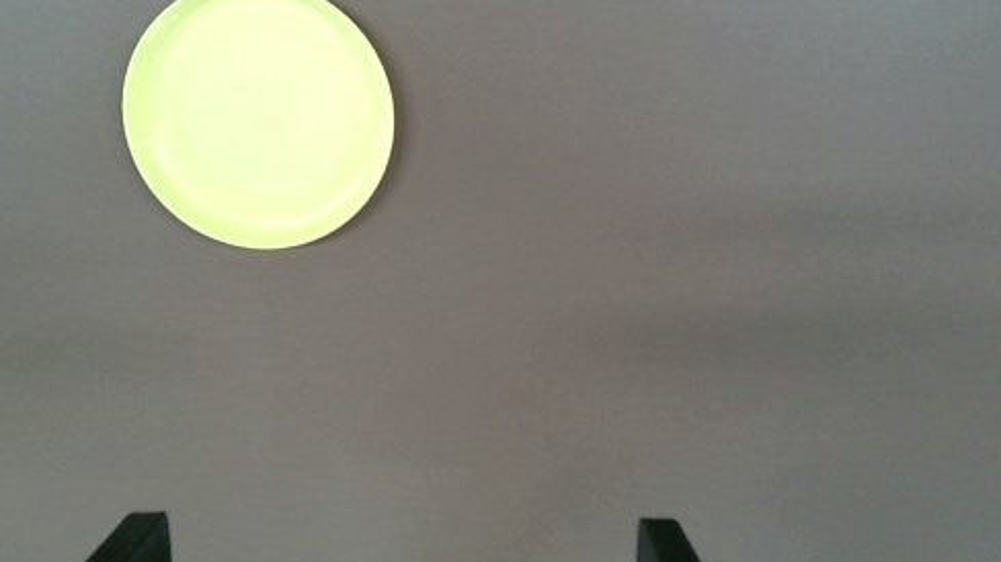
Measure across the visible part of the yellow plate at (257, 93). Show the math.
True size ≈ 18.4 cm
Edge pixels: (124, 113), (392, 113)
Size in the image = 392 - 124 = 268 px
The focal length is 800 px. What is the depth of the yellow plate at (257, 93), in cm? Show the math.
Distance = focal length * true size / size in the image = 800 * 18.4 / 268 = 54.9 cm
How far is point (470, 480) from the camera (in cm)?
64.1
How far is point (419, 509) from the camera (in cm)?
64.7
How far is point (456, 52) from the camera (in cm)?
55.3
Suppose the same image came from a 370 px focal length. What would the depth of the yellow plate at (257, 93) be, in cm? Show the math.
Distance = focal length * true size / size in the image = 370 * 18.4 / 268 = 25.4 cm
